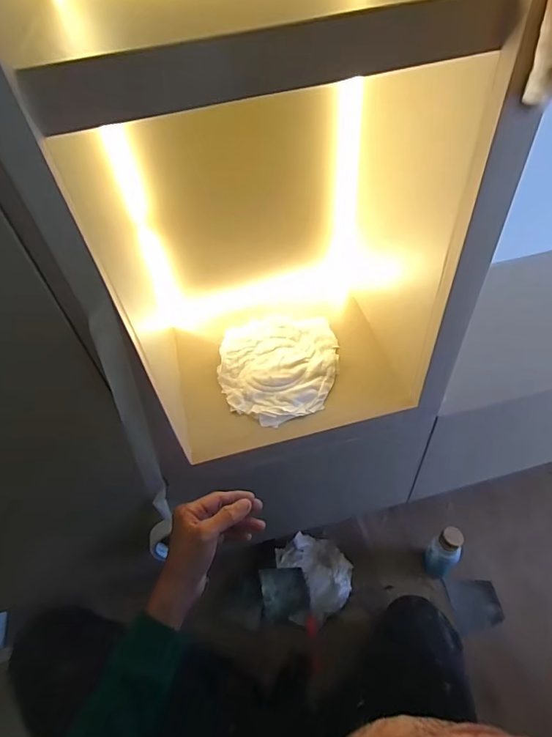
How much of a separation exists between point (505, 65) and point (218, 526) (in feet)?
1.569

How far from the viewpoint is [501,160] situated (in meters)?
0.358

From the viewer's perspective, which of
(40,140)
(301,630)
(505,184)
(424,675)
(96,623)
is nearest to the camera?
(40,140)

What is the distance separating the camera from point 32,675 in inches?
21.00

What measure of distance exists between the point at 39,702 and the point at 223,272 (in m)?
0.681

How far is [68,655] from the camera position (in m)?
0.539

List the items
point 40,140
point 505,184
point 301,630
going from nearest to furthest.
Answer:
point 40,140 < point 505,184 < point 301,630

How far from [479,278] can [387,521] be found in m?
0.723

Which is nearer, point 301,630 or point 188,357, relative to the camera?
point 188,357

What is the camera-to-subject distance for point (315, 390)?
0.635m

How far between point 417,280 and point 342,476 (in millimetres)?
424

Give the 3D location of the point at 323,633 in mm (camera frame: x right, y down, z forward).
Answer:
(95, 532, 883)

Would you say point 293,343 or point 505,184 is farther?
point 293,343

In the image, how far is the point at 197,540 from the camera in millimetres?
463

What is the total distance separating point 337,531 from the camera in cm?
103.9

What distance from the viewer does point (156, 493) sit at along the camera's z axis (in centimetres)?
61.5

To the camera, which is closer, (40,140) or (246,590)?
(40,140)

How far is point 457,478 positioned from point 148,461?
60.0cm

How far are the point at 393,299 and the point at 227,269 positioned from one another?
317 millimetres

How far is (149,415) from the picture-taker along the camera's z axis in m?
0.488

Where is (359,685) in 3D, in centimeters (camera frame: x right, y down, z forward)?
(11.7, 44.8, 62.1)

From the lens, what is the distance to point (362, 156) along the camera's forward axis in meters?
0.622

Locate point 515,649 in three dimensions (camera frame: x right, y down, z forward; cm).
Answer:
(47.5, 55.8, 87.3)
